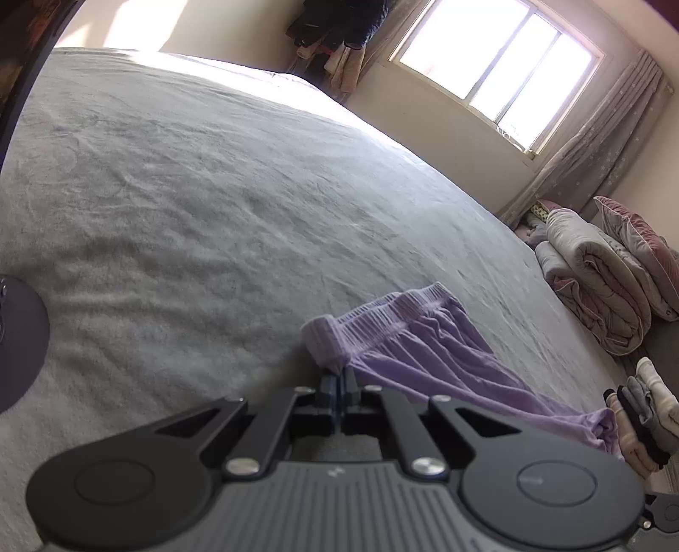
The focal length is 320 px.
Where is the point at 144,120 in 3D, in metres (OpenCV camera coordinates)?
(-0.223, -0.209, 0.278)

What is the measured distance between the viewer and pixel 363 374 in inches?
6.60

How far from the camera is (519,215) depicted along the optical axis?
2.000 m

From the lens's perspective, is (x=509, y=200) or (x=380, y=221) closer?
(x=380, y=221)

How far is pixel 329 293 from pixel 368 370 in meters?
0.075

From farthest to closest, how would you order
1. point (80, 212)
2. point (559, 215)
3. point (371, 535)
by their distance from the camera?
1. point (559, 215)
2. point (80, 212)
3. point (371, 535)

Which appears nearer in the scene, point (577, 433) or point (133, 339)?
point (133, 339)

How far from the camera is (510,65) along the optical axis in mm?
1723

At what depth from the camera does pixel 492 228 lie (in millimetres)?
985

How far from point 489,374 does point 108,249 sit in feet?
0.947

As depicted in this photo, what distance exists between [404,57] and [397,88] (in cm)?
34.8

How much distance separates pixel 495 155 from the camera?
2.032m

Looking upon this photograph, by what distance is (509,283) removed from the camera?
563 mm

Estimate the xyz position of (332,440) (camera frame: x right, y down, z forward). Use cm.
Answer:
(-0.1, 6.7, 14.0)

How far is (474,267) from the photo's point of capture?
1.612 feet

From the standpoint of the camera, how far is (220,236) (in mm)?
207

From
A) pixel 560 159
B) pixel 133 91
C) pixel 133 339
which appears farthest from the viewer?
pixel 560 159

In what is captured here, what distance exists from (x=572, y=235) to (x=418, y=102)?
174.6cm

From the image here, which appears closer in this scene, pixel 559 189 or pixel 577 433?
pixel 577 433

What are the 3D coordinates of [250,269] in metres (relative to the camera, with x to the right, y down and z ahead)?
(-0.054, -0.019, 0.199)

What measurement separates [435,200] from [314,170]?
1.404 ft

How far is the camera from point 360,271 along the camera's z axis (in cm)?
27.4

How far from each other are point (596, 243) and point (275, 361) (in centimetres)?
109.6
